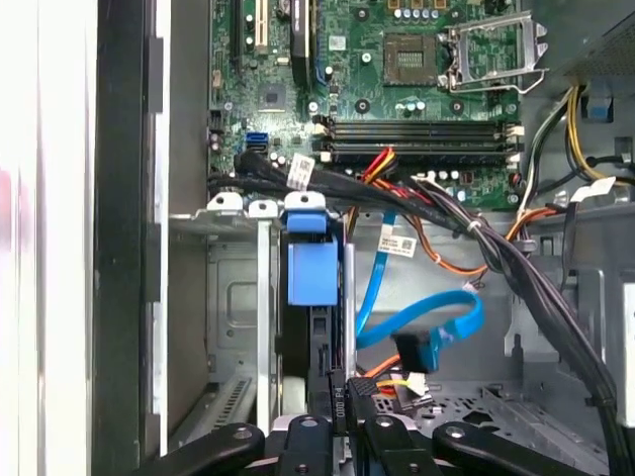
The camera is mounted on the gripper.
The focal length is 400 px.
closer to camera (the disk at (312, 274) vs the surface at (28, 292)): the disk at (312, 274)
farther item, the surface at (23, 108) vs the surface at (100, 234): the surface at (23, 108)
camera-to-surface at (269, 449) distance: 0.11m
the surface at (402, 459) z distance from camera: 0.09m
viewer distance to the surface at (238, 432): 0.11m
